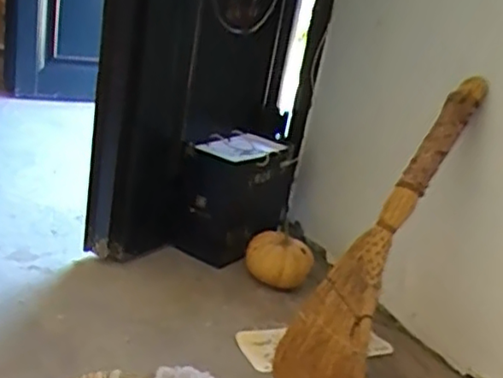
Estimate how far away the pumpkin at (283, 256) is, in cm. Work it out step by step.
Opposite edges: (245, 260), (314, 260)
Actual size ~ 17.5 cm
Size in pixels = 314 - 245 = 69 px
Focal length ~ 660 px
Depth = focal length * actual size / size in pixels = 660 * 17.5 / 69 = 167.4 cm
